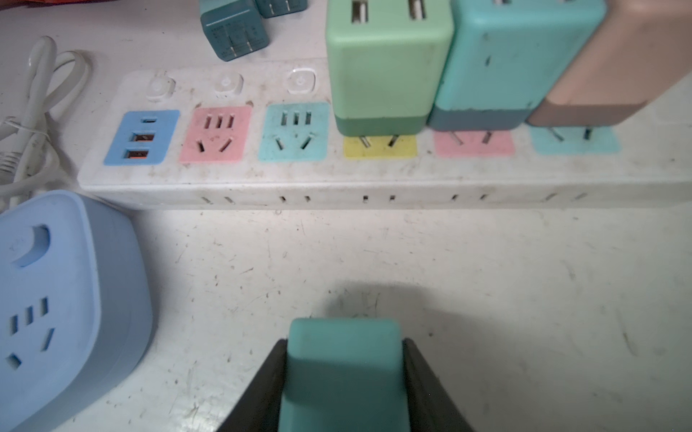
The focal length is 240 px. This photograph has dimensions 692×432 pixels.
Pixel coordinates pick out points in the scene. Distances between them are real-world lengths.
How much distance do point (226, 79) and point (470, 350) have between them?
179mm

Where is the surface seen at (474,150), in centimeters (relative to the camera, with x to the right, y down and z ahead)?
(5.9, -2.6, 11.0)

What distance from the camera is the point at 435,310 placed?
11.5cm

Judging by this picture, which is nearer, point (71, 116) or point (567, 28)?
point (567, 28)

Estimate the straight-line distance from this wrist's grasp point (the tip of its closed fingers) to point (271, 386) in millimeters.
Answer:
31

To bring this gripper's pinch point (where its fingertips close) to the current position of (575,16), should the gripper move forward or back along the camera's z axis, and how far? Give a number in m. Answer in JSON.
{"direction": "back", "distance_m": 0.025}

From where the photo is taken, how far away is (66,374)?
0.303 ft

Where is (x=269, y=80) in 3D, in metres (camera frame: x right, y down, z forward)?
(-0.043, -0.069, 0.136)

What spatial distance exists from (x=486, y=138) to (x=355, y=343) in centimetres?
10.0

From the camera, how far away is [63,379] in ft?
0.302

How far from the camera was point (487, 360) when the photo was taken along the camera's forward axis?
0.347ft

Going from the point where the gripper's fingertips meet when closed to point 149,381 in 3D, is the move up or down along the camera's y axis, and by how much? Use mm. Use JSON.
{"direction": "down", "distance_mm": 25}

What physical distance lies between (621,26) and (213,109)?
0.540 ft

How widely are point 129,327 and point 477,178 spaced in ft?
0.546

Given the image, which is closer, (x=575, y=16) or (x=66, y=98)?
(x=575, y=16)

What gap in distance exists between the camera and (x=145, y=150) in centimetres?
13.1

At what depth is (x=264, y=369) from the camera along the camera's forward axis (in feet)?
0.250

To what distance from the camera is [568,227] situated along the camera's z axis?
4.83 inches

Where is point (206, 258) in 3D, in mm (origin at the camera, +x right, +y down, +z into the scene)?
(-77, 24, 135)

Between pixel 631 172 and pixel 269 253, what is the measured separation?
0.552ft

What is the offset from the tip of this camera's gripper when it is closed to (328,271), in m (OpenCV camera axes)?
(-0.007, -0.022, 0.032)

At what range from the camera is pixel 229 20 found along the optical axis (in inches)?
6.67

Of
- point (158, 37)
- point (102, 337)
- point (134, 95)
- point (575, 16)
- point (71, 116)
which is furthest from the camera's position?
point (158, 37)

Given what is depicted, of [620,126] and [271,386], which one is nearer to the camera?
[271,386]

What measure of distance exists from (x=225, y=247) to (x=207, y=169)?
0.042 metres

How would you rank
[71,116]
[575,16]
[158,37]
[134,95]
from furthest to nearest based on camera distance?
[158,37]
[71,116]
[134,95]
[575,16]

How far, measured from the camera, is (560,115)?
0.333 ft
